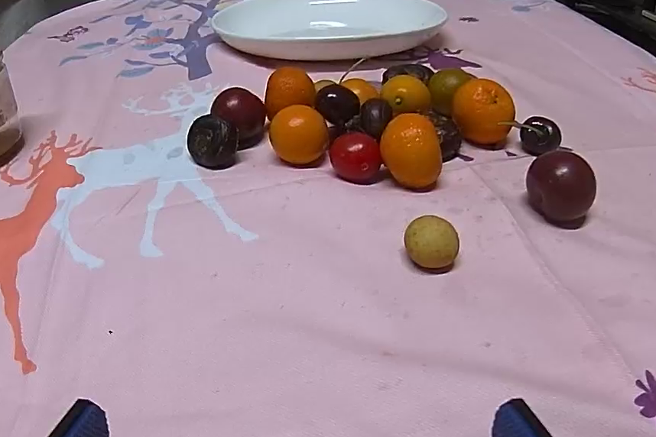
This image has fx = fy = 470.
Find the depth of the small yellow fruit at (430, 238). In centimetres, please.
Estimated at 21 centimetres.

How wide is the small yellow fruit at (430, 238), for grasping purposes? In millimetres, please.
About 26 millimetres across.

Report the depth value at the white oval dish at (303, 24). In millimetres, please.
Around 500 millimetres.

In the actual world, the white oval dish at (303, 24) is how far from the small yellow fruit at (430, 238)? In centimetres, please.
Estimated: 41 centimetres.

